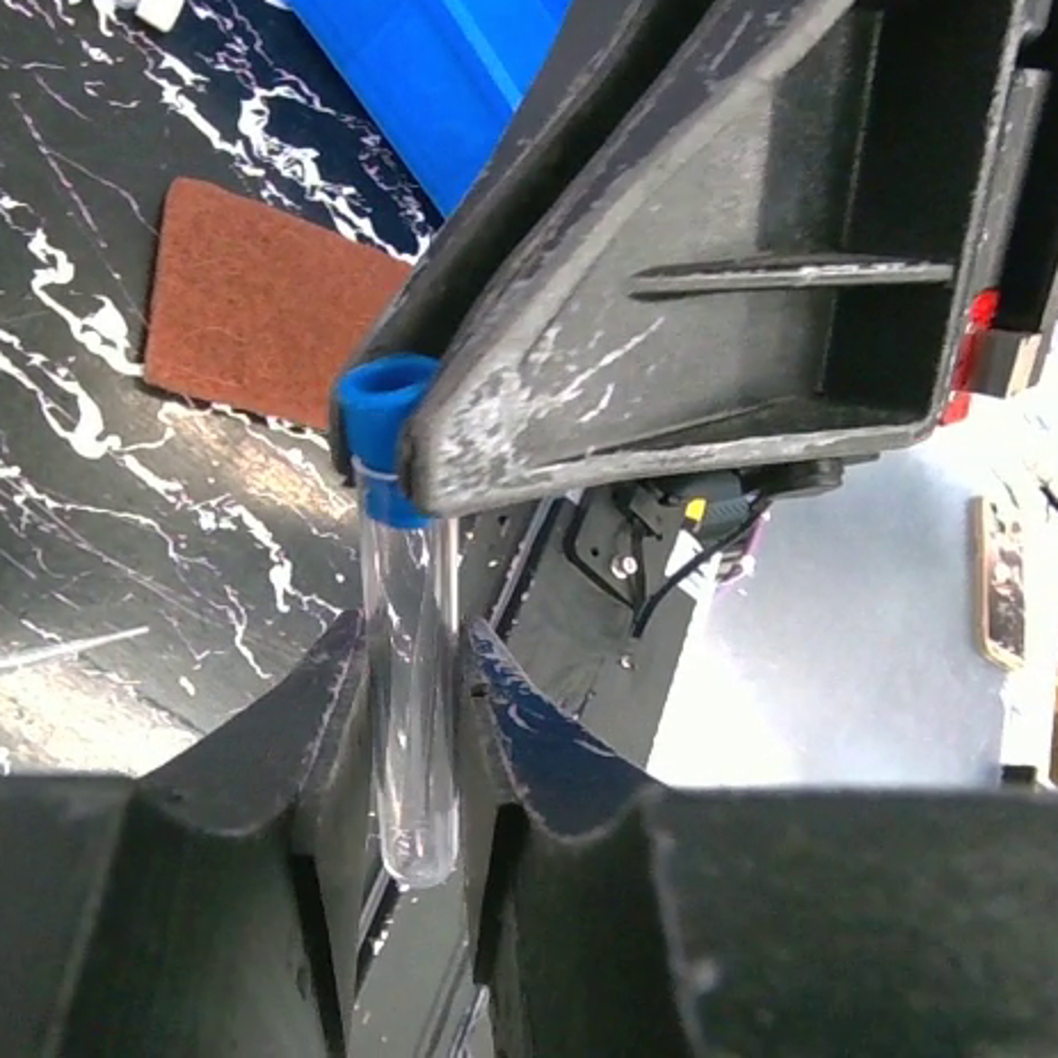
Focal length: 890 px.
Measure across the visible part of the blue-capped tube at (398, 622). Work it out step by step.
Real span ≈ 1.3 cm
Endpoints: (366, 625), (457, 617)
Span in the image = sqrt((457 - 366)^2 + (625 - 617)^2) = 91 px
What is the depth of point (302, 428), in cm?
41.7
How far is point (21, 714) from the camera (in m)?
0.33
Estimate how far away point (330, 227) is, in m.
0.45
